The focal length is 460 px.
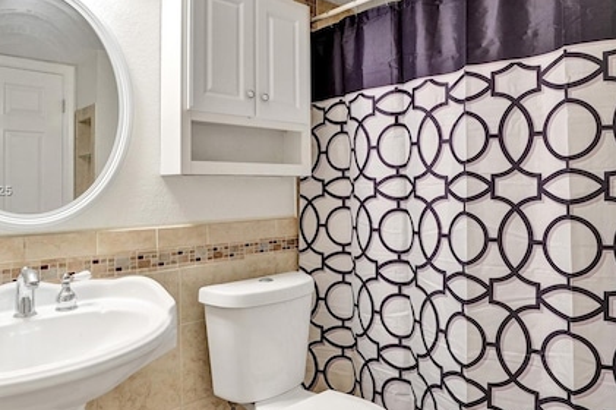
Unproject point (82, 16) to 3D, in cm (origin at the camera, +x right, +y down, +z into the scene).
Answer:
(-72, -60, 142)

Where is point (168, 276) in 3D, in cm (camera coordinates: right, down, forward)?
(-50, 25, 162)

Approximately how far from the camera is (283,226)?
6.62 feet

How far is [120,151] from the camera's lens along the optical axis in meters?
1.49

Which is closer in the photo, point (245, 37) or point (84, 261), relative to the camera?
point (84, 261)

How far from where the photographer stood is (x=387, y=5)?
174cm

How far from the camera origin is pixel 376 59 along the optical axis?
1791 millimetres

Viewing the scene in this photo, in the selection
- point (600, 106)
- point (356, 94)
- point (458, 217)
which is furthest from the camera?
point (356, 94)

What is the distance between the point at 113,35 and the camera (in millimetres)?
1490

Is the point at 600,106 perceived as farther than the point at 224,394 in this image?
No

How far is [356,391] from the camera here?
1907 mm

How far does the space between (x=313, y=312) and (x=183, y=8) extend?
4.37ft

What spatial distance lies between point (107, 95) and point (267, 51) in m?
0.63

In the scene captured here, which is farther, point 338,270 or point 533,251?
point 338,270

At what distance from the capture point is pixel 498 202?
4.68 ft

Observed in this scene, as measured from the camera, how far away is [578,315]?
1.28m

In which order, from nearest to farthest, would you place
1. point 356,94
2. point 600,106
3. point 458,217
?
point 600,106, point 458,217, point 356,94

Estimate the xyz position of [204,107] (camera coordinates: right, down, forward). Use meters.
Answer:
(-0.37, -0.34, 1.58)

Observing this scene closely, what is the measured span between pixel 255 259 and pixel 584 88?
1281 millimetres

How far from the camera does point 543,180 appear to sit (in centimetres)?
133

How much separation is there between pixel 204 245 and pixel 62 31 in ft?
2.81

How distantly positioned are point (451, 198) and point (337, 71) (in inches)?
29.7

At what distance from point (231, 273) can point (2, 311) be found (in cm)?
79
